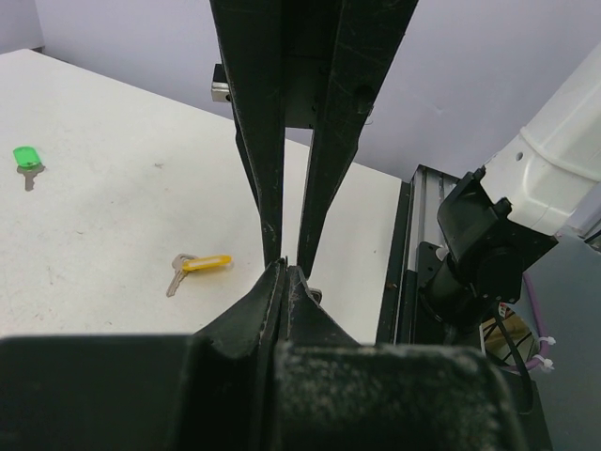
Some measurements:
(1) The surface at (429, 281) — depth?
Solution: around 39.0 cm
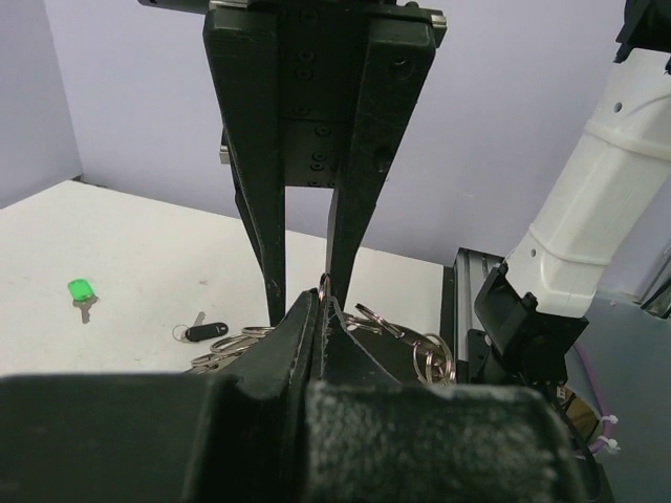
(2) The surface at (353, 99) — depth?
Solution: around 14.4 cm
